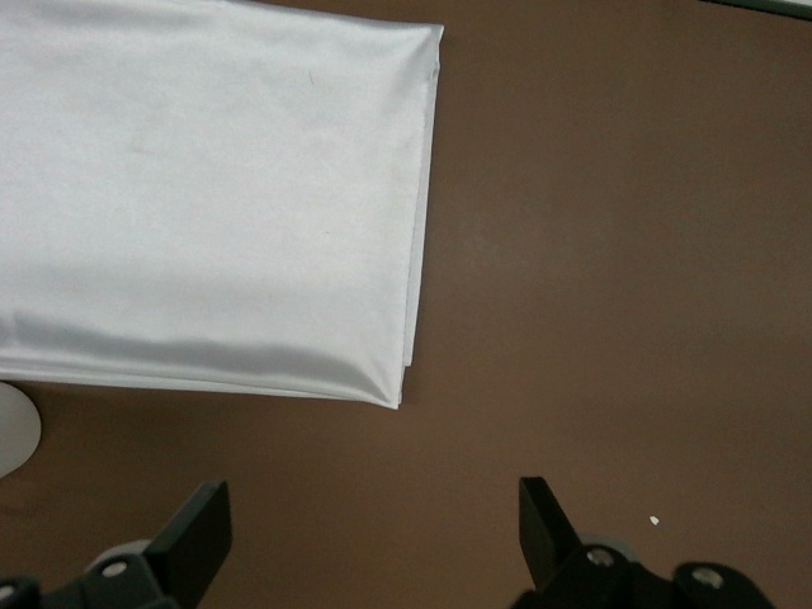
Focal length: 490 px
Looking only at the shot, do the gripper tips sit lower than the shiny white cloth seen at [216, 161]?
yes

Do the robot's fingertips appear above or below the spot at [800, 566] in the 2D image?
above

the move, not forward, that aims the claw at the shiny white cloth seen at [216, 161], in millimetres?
161 left; 157 up

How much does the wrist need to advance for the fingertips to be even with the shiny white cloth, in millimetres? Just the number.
300

